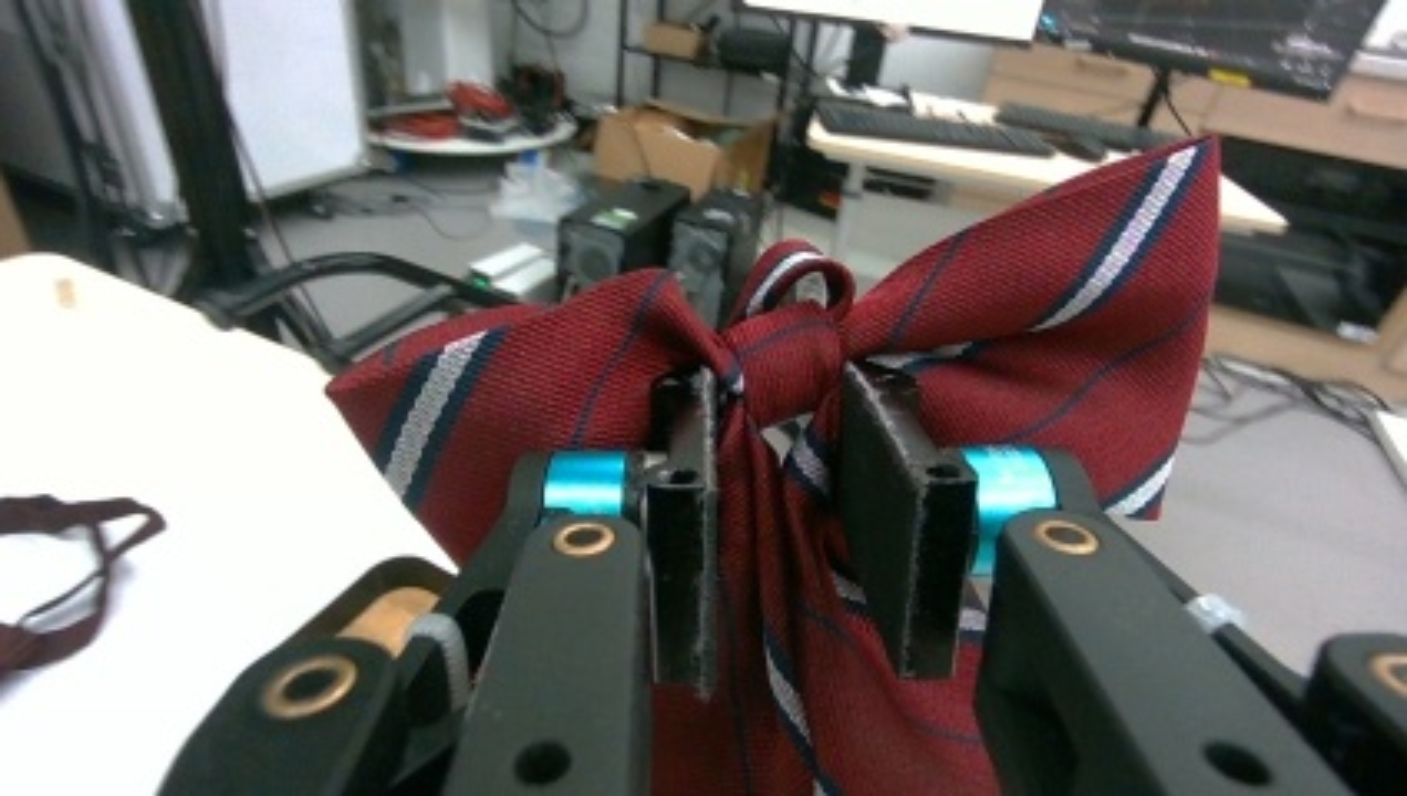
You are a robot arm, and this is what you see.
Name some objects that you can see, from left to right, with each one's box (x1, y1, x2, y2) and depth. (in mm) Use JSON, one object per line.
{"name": "white desk", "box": [0, 255, 448, 793], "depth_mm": 403}
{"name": "white desk", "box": [368, 119, 577, 156], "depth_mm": 2682}
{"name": "black computer speaker", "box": [557, 179, 690, 298], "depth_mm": 1547}
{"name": "cardboard box", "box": [594, 100, 777, 199], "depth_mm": 2366}
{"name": "cardboard box", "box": [640, 23, 707, 60], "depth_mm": 2814}
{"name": "black computer speaker", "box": [667, 189, 760, 328], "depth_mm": 1671}
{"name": "white desk", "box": [806, 96, 1288, 259], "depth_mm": 1202}
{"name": "black keyboard", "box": [816, 103, 1055, 156], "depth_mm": 1320}
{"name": "black keyboard", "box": [996, 103, 1181, 153], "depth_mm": 1492}
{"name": "white desk", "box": [1122, 408, 1407, 673], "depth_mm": 1571}

